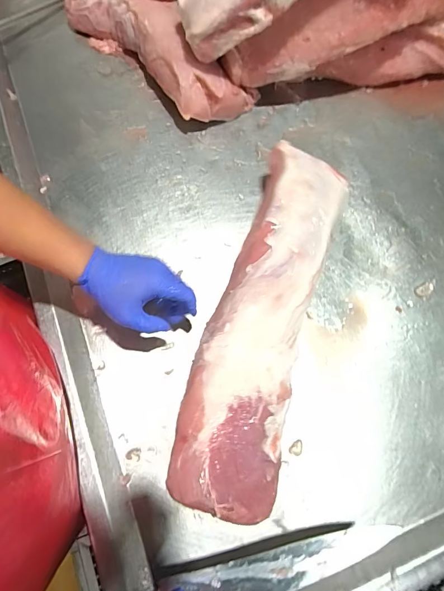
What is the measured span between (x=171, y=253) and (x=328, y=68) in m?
0.441

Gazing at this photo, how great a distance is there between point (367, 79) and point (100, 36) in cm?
49.9

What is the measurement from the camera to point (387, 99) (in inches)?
26.84

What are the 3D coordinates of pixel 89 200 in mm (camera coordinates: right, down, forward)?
(-210, -151, 576)

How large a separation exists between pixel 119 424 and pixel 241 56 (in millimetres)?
590

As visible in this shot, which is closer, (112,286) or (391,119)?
(112,286)

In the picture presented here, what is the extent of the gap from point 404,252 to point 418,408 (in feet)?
0.774

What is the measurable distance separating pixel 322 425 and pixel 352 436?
0.041 meters

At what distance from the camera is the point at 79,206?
571 millimetres

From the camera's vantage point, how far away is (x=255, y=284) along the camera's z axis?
479 mm

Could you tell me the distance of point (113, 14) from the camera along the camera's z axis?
64.3cm

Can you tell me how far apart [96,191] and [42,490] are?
43.3 centimetres

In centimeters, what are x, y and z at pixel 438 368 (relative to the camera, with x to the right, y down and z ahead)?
(30.6, 10.3, 51.4)

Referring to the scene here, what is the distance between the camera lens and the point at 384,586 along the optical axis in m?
0.410

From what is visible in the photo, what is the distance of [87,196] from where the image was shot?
57.9 centimetres

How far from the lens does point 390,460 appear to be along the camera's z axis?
1.567 feet

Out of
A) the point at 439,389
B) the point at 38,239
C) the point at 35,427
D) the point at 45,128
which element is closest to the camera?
the point at 35,427

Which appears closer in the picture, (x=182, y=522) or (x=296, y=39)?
(x=182, y=522)

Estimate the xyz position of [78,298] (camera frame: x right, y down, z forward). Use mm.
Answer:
(-204, 4, 516)

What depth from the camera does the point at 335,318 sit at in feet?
1.773

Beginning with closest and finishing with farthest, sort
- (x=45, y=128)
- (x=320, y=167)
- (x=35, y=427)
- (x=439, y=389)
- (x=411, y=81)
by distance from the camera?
(x=35, y=427) < (x=439, y=389) < (x=320, y=167) < (x=45, y=128) < (x=411, y=81)

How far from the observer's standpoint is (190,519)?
1.465 ft
